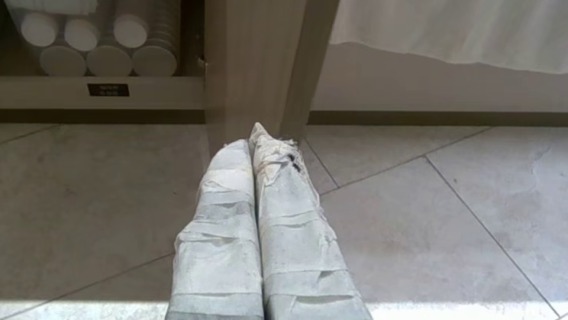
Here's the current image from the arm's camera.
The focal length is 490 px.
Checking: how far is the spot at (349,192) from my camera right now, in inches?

~35.4 inches.

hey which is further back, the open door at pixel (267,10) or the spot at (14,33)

The spot at (14,33).

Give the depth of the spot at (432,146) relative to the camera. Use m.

~0.992 meters.

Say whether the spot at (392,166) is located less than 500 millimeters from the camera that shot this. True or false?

False.

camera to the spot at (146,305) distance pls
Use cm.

~72.0 centimeters.

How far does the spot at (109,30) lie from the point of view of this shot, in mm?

~798 millimeters.

